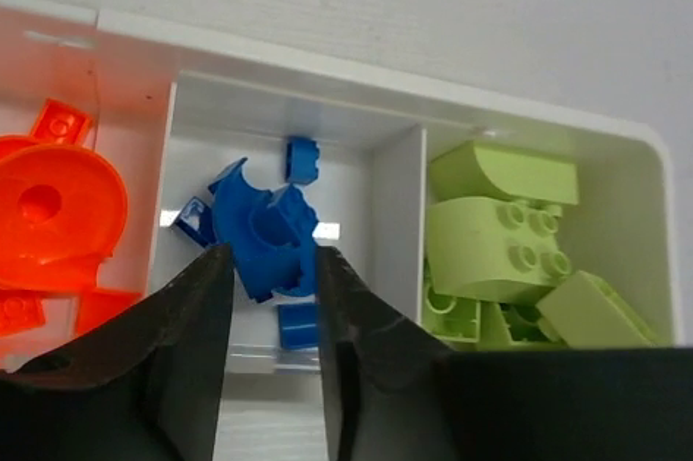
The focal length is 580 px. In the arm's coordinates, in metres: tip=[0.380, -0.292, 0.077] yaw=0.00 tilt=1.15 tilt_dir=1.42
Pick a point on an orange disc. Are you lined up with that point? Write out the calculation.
Orange disc: at (44, 215)
Going straight down, the gripper lands at: (254, 269)
Gap right in the image ≈ -0.063 m
Gap up in the image ≈ 0.016 m
Image right, in the arm's axes = (cos(yaw), sin(yaw)) = (cos(0.00), sin(0.00)) = (1.000, 0.000)
Image up, in the arm's axes = (-sin(yaw), cos(yaw)) = (0.000, 1.000)
Move = gap right × image right + gap up × image up = -0.063 × (1.000, 0.000) + 0.016 × (0.000, 1.000) = (-0.063, 0.016) m
Goal = tip + move = (0.380, -0.292) + (-0.063, 0.016) = (0.317, -0.276) m
Length of the move = √((-0.063)² + 0.016²) = 0.065 m
Lined up (within 0.02 m)? 0.065 ≥ 0.02, so no
